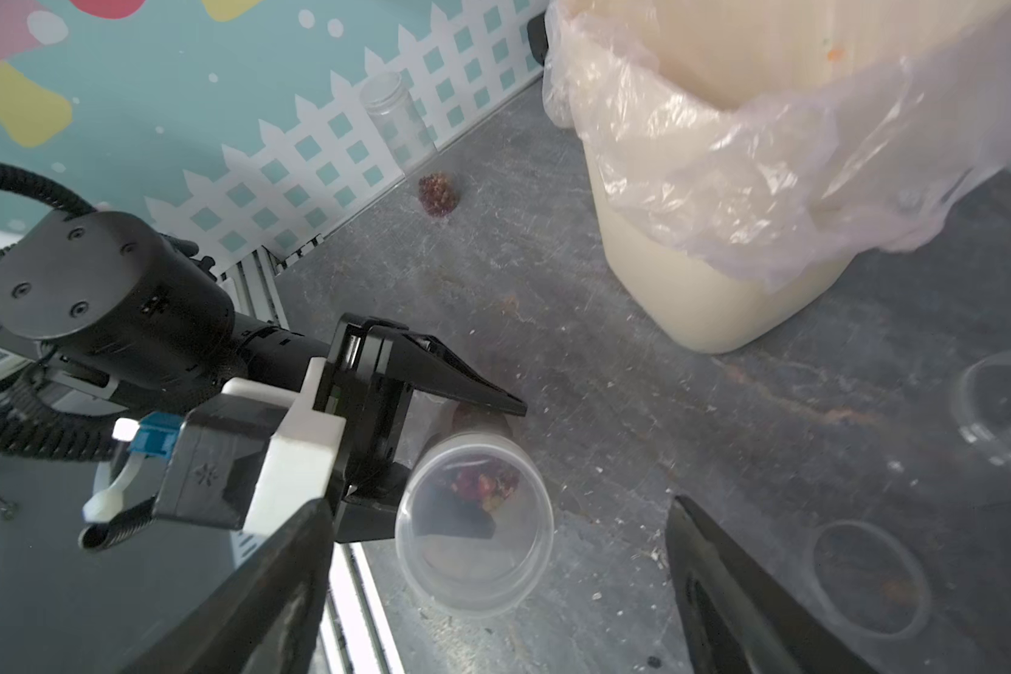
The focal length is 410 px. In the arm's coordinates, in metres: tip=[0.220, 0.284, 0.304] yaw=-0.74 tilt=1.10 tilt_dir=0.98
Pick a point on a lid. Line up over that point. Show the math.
Lid: pixel (475, 518)
Going straight down, the gripper lands at: (546, 555)
Offset right in the image ≈ -0.022 m
Offset up in the image ≈ 0.009 m
Image right, in the arm's axes = (cos(yaw), sin(yaw)) = (cos(-0.74), sin(-0.74)) = (0.738, -0.674)
Image up, in the arm's axes = (-sin(yaw), cos(yaw)) = (0.674, 0.738)
Move = offset right * image right + offset up * image up = -0.022 * (0.738, -0.674) + 0.009 * (0.674, 0.738) = (-0.010, 0.021) m
Goal = tip + move = (0.220, 0.284) + (-0.010, 0.021) = (0.210, 0.305) m
Distance to move = sqrt((-0.010)^2 + 0.021^2) = 0.023 m
Lined up already (within 0.02 m)? 0.023 >= 0.02, so no
